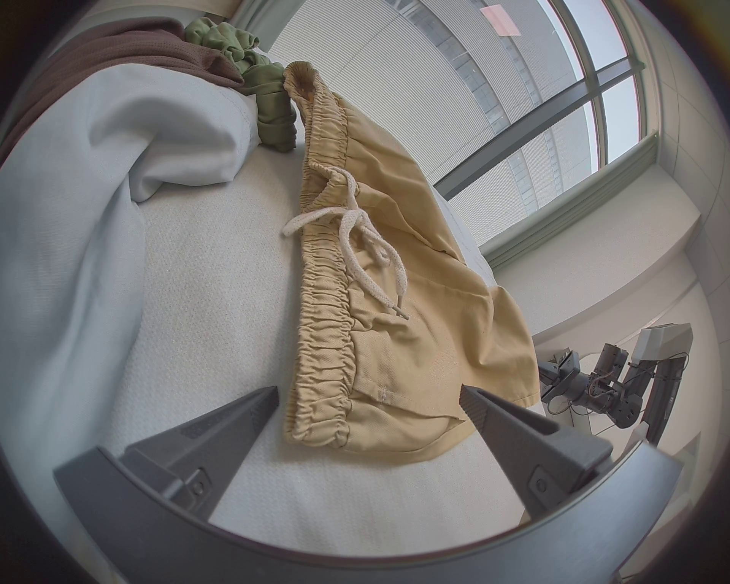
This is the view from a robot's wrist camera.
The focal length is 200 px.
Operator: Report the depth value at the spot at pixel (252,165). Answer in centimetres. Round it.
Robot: The spot at pixel (252,165) sits about 13 cm away.
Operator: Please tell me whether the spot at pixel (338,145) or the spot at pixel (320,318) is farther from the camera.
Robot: The more distant is the spot at pixel (338,145).
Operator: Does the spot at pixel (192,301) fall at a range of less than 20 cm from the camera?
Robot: yes
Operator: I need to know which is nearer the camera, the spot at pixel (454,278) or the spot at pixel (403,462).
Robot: The spot at pixel (403,462) is closer.
